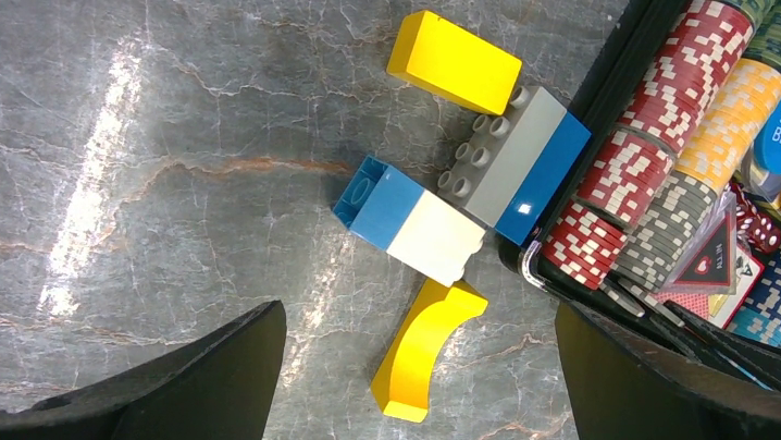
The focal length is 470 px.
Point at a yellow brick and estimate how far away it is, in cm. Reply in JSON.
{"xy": [455, 62], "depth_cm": 19.4}
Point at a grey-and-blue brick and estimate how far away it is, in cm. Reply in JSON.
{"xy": [518, 165], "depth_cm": 21.4}
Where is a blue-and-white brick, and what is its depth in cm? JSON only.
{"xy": [408, 218], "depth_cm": 20.0}
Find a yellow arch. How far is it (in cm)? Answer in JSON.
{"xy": [423, 349], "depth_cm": 25.4}
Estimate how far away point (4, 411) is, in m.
0.192
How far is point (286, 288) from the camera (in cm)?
22.3
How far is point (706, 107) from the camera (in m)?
0.228
